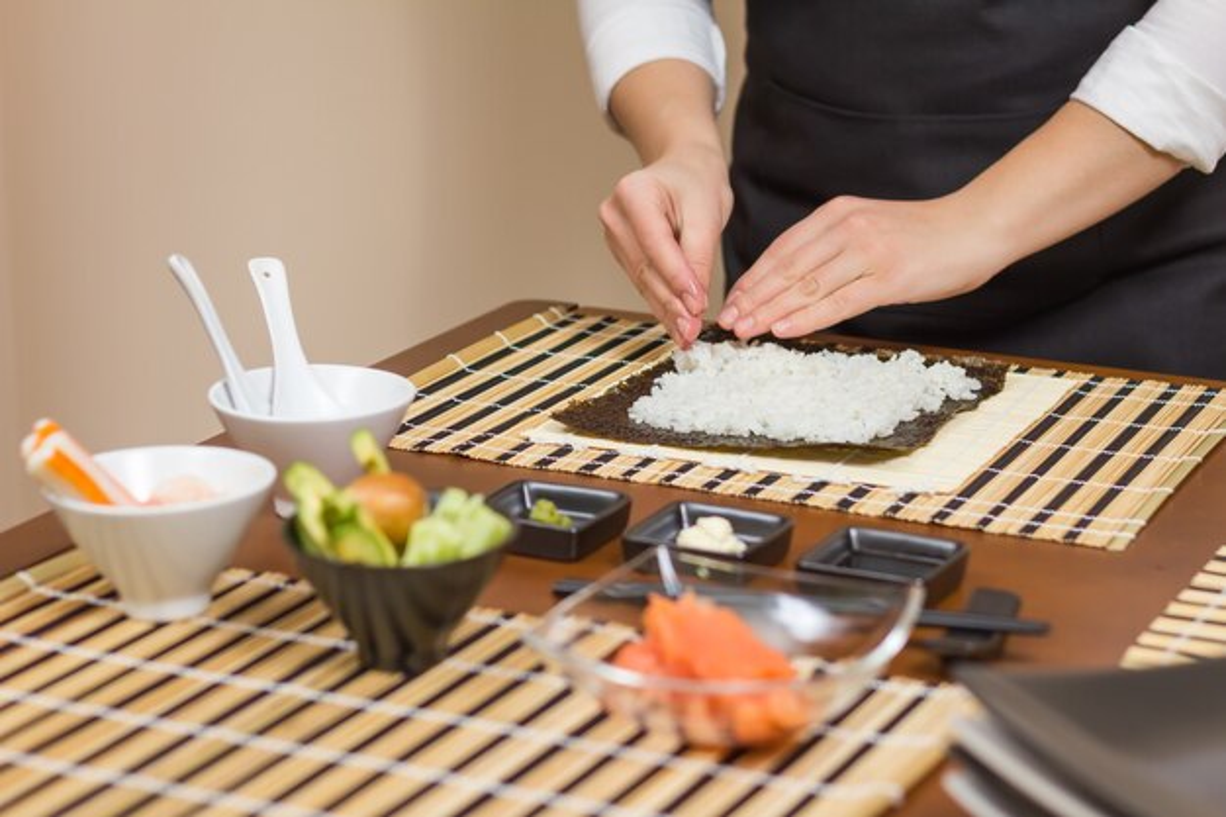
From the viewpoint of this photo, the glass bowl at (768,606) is 4.0 feet away.
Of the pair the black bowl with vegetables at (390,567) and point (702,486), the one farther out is point (702,486).
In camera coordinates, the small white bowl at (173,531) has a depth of 4.1 feet.
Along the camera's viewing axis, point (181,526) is 4.1 feet out.
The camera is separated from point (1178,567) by 4.5 feet.
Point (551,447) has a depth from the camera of 5.1 feet.
